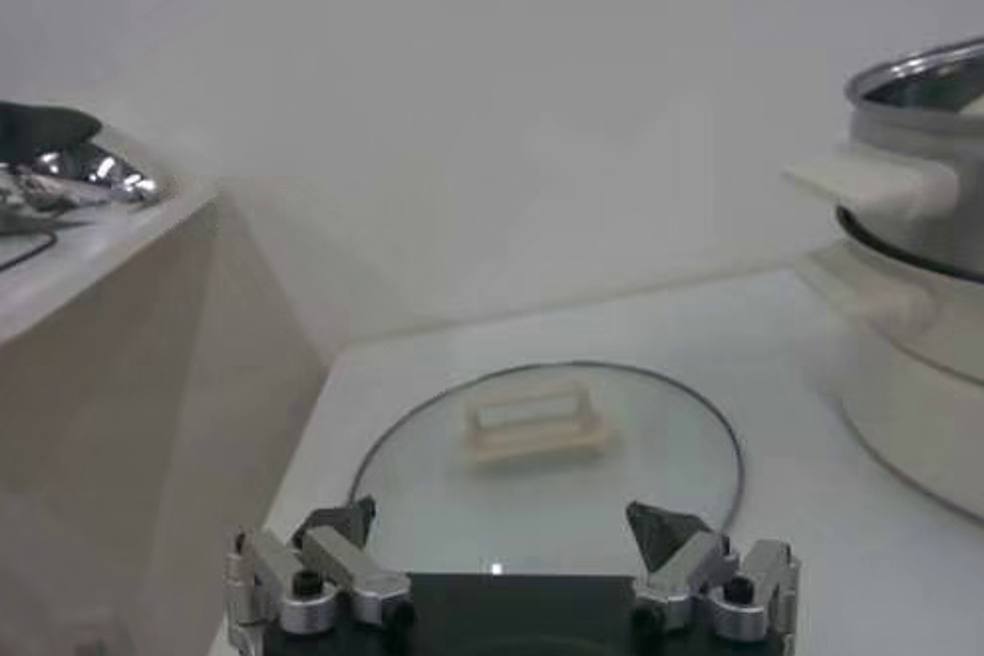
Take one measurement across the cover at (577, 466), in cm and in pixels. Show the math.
Real span ≈ 28.4 cm
Opposite edges: (361, 464), (744, 468)
Span in pixels = √((744 - 361)² + (468 - 464)²) = 383 px
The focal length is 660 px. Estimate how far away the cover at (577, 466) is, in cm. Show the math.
Depth = focal length × real span / span in pixels = 660 × 28.4 / 383 = 48.9 cm
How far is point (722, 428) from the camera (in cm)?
47.3
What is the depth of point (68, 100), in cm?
62.9
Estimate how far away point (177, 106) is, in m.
0.629
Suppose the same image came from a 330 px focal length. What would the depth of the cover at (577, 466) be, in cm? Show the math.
Depth = focal length × real span / span in pixels = 330 × 28.4 / 383 = 24.5 cm
